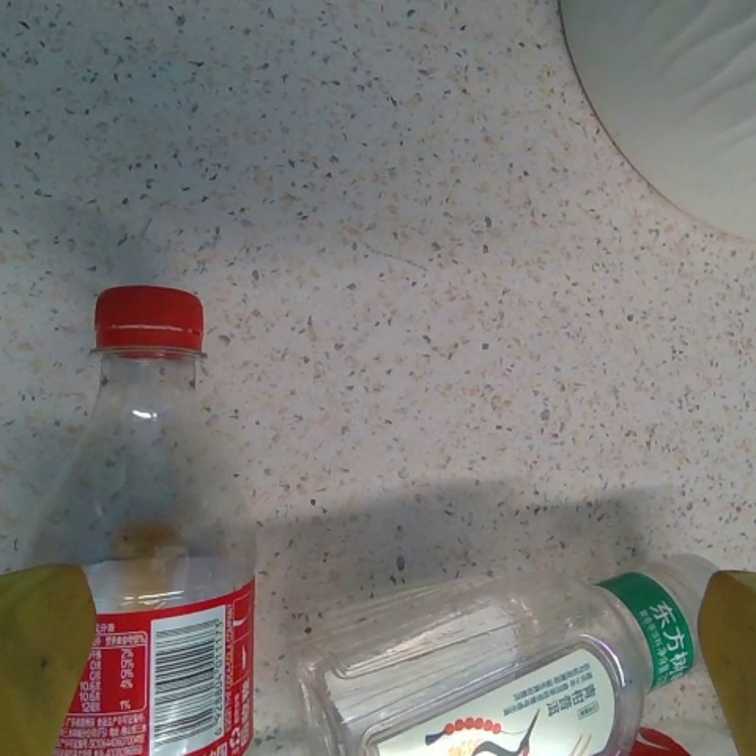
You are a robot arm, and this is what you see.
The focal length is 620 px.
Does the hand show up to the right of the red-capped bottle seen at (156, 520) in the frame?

yep

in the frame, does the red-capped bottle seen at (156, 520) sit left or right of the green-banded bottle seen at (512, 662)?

left

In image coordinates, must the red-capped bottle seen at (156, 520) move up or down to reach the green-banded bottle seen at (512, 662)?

down

